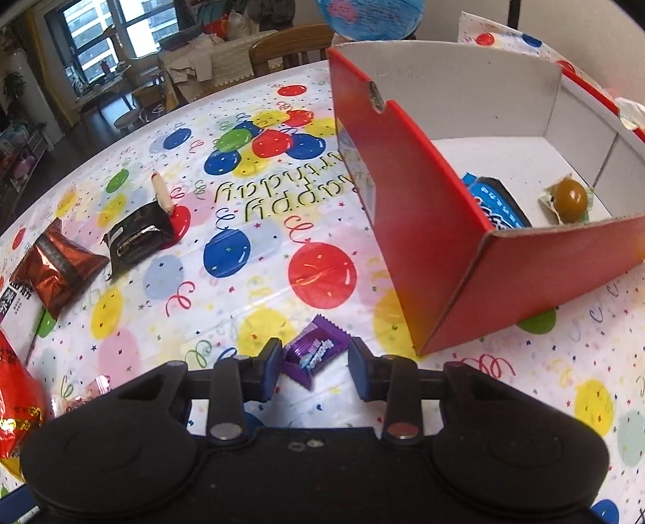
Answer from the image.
The real width of the purple candy at [321, 341] is roughly 2 centimeters.
In the real world, the longest dimension of the purple candy at [321, 341] is about 4 centimeters.
The distance between the lens and the box at [424, 113] is 25 centimeters.
A string stretched from the box at [424, 113] to the egg at [569, 195] would measure 16 centimeters.
The depth at the black packet at [140, 235] is 22 centimeters.
